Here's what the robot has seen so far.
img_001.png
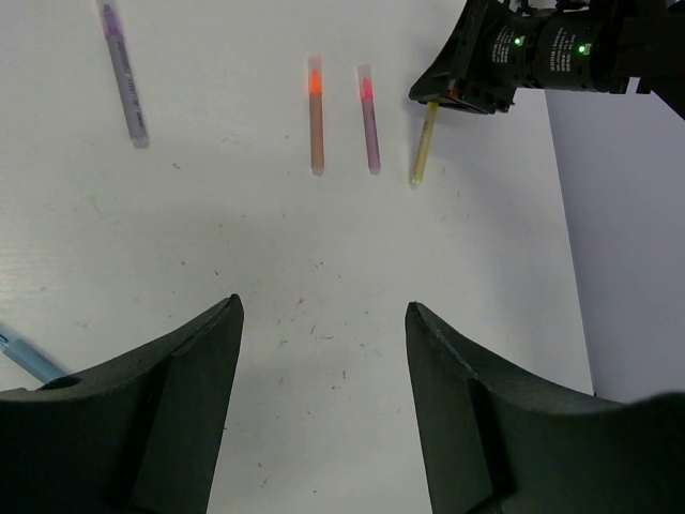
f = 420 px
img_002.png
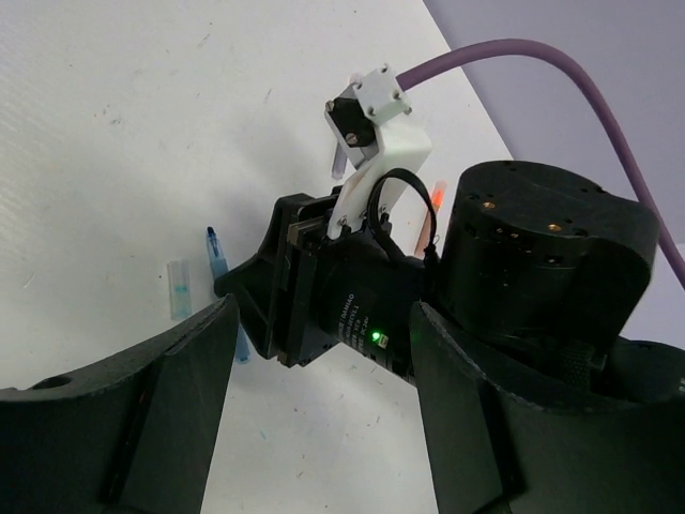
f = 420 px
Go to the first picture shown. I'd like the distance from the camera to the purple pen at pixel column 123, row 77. Roughly 303 millimeters.
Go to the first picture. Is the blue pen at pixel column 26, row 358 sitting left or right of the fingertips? Left, no doubt.
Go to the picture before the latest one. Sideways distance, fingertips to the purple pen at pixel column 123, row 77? Estimate: 156 millimeters to the left.
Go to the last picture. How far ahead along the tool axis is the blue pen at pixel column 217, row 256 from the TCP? The blue pen at pixel column 217, row 256: 118 millimeters.
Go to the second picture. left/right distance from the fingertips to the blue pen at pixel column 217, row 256 Something like 88 millimeters to the left.
